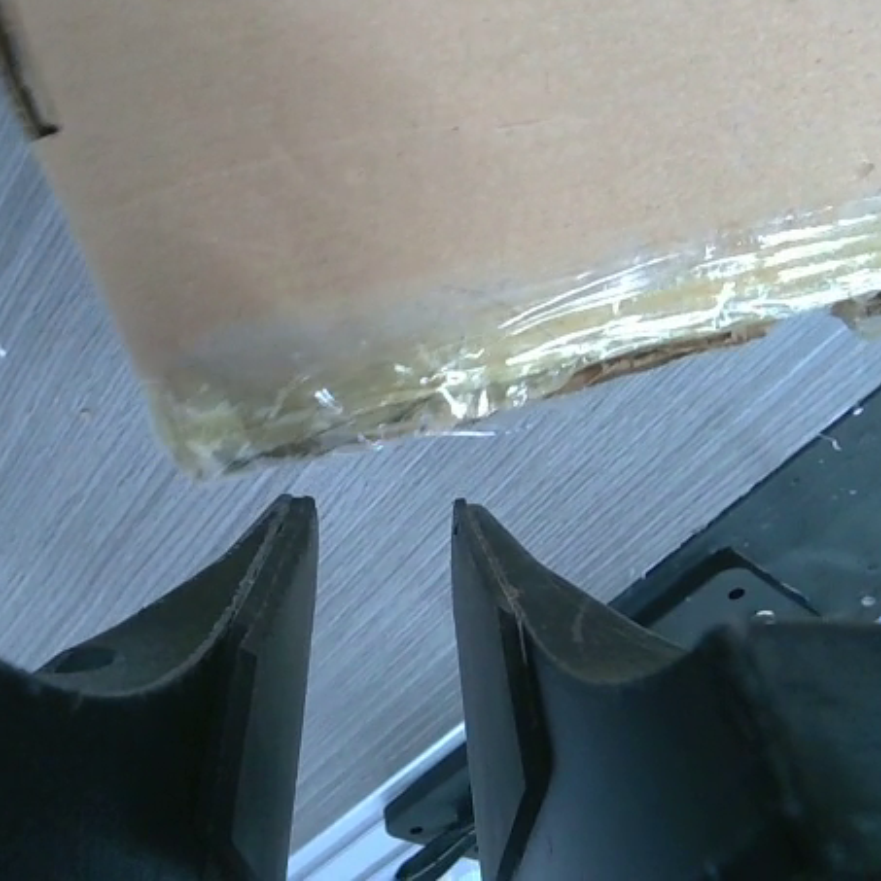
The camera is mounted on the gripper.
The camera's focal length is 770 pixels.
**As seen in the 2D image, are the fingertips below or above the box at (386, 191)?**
below

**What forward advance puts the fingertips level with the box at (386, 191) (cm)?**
about 2.4 cm

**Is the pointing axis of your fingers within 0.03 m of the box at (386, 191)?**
no

